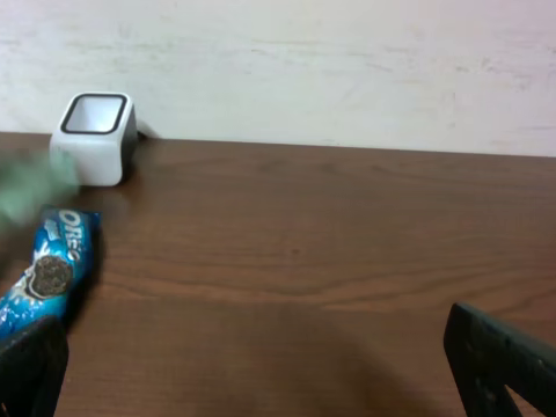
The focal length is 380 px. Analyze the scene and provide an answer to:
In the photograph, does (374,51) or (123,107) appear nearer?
(123,107)

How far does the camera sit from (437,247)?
40.3 centimetres

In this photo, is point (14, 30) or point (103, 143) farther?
point (14, 30)

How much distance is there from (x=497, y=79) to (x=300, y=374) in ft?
1.69

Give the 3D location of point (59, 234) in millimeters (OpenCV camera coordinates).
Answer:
(-183, 22, 300)

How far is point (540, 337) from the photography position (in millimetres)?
313

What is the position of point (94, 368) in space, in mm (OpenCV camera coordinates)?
(-129, 113, 253)

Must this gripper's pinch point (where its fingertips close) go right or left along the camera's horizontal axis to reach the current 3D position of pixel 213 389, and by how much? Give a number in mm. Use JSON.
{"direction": "left", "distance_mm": 36}

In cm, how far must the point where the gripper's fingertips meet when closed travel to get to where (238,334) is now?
20.6

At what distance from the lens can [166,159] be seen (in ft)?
1.75

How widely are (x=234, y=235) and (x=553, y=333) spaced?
0.939 ft

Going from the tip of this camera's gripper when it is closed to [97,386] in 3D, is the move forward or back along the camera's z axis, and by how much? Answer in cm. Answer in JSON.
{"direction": "forward", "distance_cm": 14.8}

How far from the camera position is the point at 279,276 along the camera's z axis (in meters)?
0.35

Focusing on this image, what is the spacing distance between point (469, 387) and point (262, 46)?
514 millimetres

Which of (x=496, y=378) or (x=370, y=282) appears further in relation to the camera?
(x=370, y=282)

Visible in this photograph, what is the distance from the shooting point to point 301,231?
0.41 meters

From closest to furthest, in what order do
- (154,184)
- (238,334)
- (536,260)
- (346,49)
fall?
(238,334)
(536,260)
(154,184)
(346,49)

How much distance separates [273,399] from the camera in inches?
9.78

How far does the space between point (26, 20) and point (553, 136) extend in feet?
2.62

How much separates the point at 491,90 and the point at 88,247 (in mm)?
574

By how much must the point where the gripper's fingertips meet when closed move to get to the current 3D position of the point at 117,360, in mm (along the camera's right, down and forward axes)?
(-107, 75, 165)

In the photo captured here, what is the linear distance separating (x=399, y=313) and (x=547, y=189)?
1.168 ft

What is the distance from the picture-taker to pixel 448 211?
466 millimetres

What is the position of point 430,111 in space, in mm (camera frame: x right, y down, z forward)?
(227, -145, 581)

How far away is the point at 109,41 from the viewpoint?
51.4 centimetres

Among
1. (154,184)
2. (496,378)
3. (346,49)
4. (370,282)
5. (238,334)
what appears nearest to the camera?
(496,378)

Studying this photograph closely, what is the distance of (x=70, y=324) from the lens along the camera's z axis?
0.28m
